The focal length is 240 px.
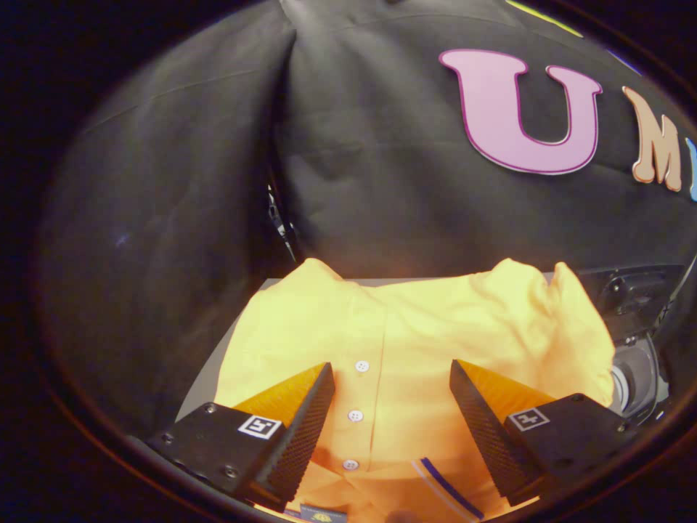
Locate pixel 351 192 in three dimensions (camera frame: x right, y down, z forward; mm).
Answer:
(1, -156, 457)

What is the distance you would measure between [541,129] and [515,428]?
0.479m

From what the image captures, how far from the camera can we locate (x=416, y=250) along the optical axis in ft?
1.629

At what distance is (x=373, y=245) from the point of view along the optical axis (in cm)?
51.9

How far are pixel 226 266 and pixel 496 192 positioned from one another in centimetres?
49.1

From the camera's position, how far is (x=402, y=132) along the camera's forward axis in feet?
1.170

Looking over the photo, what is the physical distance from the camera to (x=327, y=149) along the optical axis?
41.0 cm

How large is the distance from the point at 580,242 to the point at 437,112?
0.441 metres

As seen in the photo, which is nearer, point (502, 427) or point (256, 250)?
point (502, 427)

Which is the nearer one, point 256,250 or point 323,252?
point 256,250

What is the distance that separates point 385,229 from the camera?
0.487 meters

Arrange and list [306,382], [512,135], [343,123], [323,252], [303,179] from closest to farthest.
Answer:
[306,382]
[512,135]
[343,123]
[303,179]
[323,252]

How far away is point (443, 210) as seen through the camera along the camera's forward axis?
1.388 ft

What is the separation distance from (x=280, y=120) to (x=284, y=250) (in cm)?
32.0

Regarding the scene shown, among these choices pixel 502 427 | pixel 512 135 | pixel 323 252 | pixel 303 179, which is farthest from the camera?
pixel 323 252

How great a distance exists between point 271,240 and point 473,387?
0.455 meters

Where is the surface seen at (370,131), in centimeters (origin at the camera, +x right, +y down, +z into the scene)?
(2.8, -27.0, 36.9)

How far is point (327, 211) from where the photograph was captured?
0.494 metres

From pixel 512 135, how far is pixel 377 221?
33.2 centimetres

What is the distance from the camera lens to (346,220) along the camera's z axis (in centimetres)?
49.7

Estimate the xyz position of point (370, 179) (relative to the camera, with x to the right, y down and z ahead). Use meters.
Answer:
(0.037, -0.180, 0.431)

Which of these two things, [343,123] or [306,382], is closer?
[306,382]

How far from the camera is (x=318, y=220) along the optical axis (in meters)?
0.512
